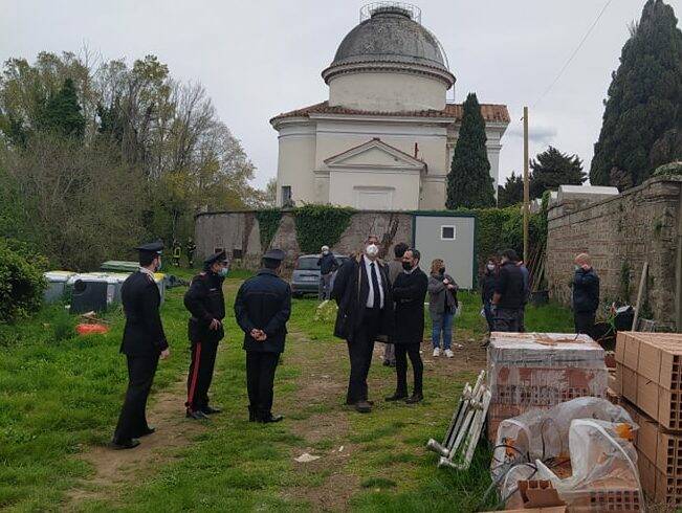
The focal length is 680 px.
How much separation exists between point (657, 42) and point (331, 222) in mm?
22749

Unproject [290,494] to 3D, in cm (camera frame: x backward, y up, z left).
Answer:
(-554, -193, 41)

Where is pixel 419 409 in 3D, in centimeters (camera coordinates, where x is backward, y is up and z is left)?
(-809, -181, -93)

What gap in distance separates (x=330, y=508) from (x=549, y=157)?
44.9 m

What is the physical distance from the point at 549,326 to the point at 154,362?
32.7 feet

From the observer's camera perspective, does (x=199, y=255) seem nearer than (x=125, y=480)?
No

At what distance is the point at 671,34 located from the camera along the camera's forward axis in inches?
1490

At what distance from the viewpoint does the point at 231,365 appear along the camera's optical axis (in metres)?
10.7

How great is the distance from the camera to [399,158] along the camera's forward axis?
33.9 metres

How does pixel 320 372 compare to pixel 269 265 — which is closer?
pixel 269 265

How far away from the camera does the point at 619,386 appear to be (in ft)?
19.6

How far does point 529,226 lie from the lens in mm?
22797

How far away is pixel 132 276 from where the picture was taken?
695 cm

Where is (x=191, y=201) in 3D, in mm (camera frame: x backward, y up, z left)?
(-43781, 3516, 9578)

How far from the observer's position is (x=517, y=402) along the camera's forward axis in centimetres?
587

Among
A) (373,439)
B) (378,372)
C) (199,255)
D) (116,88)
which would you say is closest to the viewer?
(373,439)

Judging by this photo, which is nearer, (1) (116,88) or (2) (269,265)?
(2) (269,265)

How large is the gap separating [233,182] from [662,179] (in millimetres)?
40763

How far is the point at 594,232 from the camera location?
1495 cm

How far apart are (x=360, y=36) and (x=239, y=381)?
3159cm

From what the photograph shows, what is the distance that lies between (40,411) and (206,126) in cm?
4148

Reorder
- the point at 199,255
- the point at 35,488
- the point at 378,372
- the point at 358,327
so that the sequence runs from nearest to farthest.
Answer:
the point at 35,488, the point at 358,327, the point at 378,372, the point at 199,255

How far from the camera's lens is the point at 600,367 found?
228 inches
